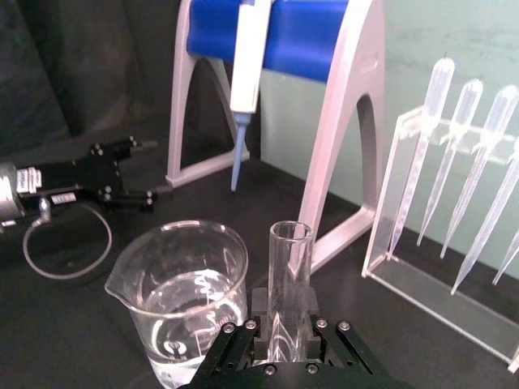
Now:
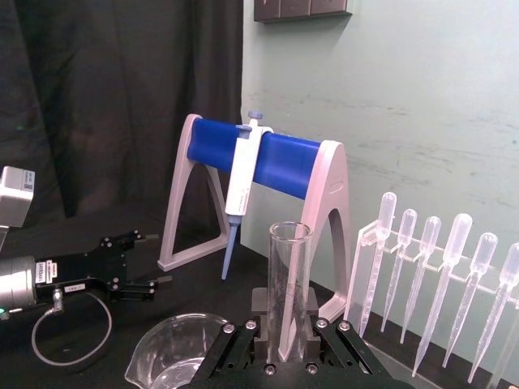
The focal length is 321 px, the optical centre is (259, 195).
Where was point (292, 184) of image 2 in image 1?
[312, 65]
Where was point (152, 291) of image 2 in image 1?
[149, 202]
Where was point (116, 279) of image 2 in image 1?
[108, 189]
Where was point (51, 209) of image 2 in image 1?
[55, 127]
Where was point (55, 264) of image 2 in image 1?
[39, 172]
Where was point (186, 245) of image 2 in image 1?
[196, 159]
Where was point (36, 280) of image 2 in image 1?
[18, 189]
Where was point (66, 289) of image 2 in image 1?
[54, 200]
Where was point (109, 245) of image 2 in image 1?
[100, 152]
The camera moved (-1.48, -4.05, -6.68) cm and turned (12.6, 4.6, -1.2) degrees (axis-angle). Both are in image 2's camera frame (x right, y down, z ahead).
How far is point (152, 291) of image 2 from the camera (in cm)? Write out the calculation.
Match in image 1: (149, 202)
Lens distortion: small
Corrected for the turn = (149, 202) rotated by (-12.6, -4.6, 1.2) degrees = (115, 273)
Parallax in x = 115 - 152 = -37 px
Pixels from centre = 115 - 259 = -144 px
Depth = (focal length * move right - pixels from centre * move ahead) / parallax = (321 * (-1.48) - (-144) * (-6.68)) / (-37) = (-475.08 - 961.92) / (-37) = -1437 / (-37) = 38.8 cm
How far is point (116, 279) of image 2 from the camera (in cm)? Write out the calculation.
Match in image 1: (108, 189)
Lens distortion: small
Corrected for the turn = (108, 189) rotated by (-12.6, -4.6, 1.2) degrees = (71, 258)
Parallax in x = 71 - 116 = -45 px
Pixels from centre = 71 - 259 = -188 px
Depth = (focal length * move right - pixels from centre * move ahead) / parallax = (321 * (-1.48) - (-188) * (-6.68)) / (-45) = (-475.08 - 1255.84) / (-45) = -1730.92 / (-45) = 38.5 cm
